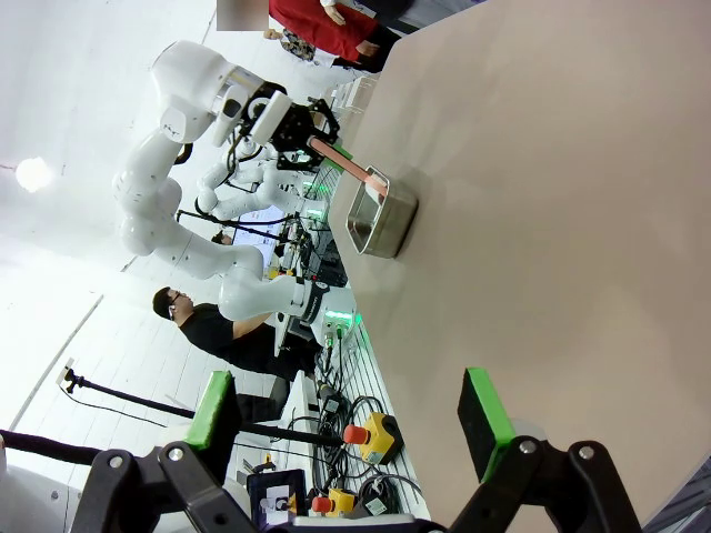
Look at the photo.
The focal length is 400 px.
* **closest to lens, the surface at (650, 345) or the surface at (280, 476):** the surface at (650, 345)
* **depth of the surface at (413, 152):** 681 millimeters
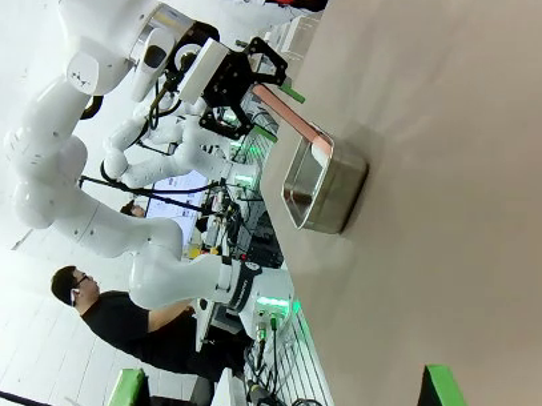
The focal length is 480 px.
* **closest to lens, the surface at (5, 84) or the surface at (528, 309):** the surface at (528, 309)
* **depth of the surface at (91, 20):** 564 millimeters
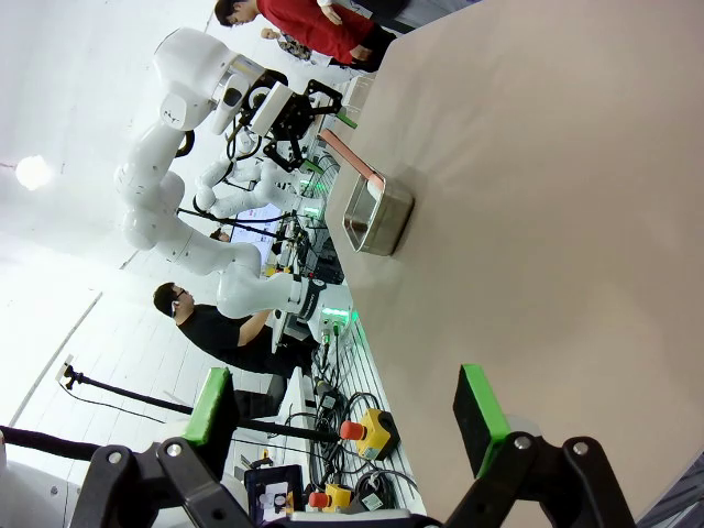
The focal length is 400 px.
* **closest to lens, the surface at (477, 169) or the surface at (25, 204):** the surface at (477, 169)
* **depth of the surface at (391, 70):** 975 millimeters
